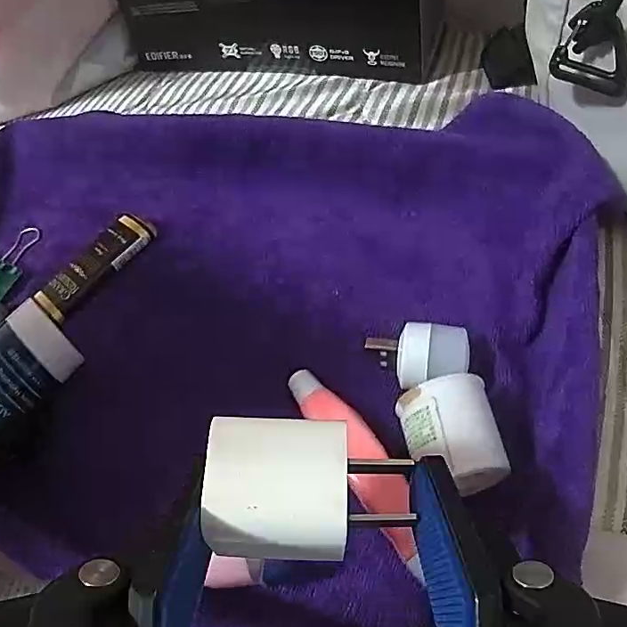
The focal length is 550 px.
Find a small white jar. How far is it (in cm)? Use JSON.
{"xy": [453, 428], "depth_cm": 15.3}
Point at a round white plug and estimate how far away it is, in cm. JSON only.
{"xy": [431, 353], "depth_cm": 17.5}
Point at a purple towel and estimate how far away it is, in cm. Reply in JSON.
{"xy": [306, 223], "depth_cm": 24.3}
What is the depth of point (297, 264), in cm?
23.1
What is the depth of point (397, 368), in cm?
18.3
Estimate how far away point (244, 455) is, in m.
0.105
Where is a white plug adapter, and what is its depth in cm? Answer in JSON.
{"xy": [275, 491], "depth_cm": 10.1}
